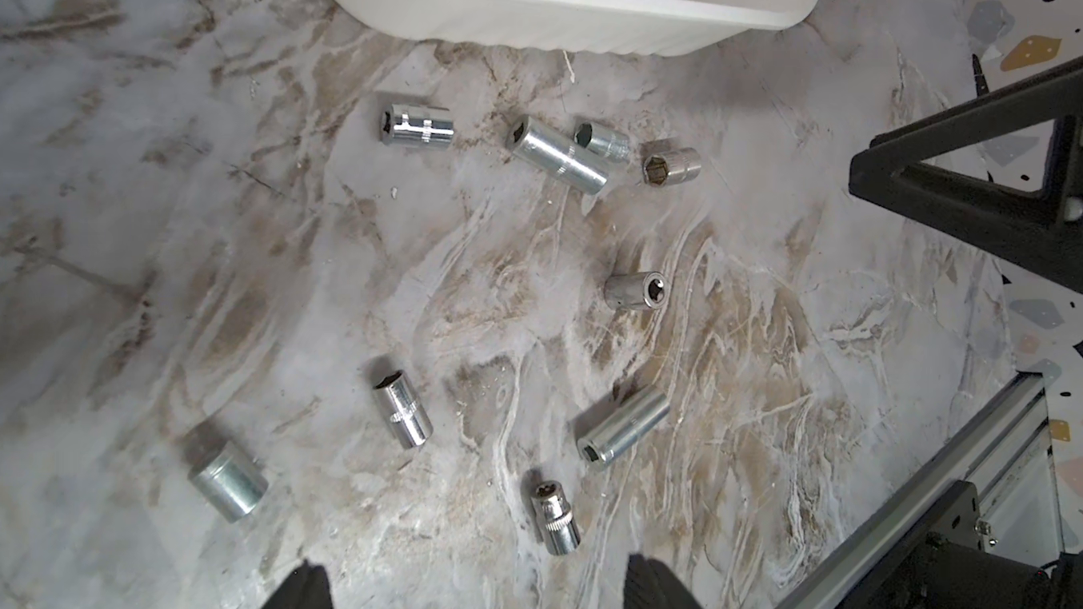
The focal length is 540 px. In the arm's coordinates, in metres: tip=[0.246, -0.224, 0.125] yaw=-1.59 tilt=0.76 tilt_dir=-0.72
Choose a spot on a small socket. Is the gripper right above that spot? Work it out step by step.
Small socket: at (556, 515)
Going straight down, the gripper lands at: (315, 460)
Error right in the image ≈ 0.098 m
Error up in the image ≈ -0.030 m
Image right, in the arm's axes = (cos(yaw), sin(yaw)) = (cos(-1.59), sin(-1.59)) = (-0.019, -1.000)
Image up, in the arm's axes = (-sin(yaw), cos(yaw)) = (1.000, -0.019)
Move = error right × image right + error up × image up = 0.098 × (-0.019, -1.000) + (-0.030) × (1.000, -0.019) = (-0.032, -0.097) m
Target = tip + move = (0.246, -0.224) + (-0.032, -0.097) = (0.214, -0.321) m
Distance to move = √((-0.032)² + (-0.097)²) = 0.102 m
Lined up (within 0.02 m)? 0.102 ≥ 0.02, so no
